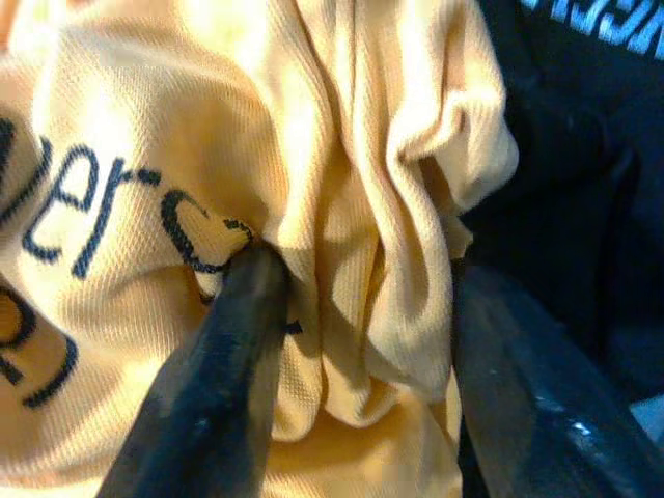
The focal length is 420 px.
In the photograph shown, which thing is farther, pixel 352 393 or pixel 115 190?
pixel 352 393

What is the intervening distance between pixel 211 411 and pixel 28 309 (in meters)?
0.059

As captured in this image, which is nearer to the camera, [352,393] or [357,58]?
[357,58]

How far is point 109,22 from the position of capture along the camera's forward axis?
8.4 cm

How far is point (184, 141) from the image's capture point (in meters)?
0.088

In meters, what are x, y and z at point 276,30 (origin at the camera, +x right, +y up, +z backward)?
(-0.011, 0.041, -0.080)

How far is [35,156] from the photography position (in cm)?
8.9

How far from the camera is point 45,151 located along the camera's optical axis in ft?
0.286

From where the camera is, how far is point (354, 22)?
0.076 meters

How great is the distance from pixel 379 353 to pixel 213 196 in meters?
0.052

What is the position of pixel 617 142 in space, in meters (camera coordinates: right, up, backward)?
(0.099, 0.037, -0.145)

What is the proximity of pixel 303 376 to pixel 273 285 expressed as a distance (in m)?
0.032

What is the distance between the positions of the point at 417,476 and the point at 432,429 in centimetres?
1.5

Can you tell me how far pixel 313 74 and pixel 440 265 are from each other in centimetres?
4.5

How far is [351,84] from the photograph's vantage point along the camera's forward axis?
0.272 ft

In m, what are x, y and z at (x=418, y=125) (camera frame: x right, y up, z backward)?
(0.017, 0.024, -0.081)

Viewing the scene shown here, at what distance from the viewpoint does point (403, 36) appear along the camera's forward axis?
0.076 meters

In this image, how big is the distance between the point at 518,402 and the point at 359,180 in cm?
5.2

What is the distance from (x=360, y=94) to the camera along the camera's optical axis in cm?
8.3

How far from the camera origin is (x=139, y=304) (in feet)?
0.276
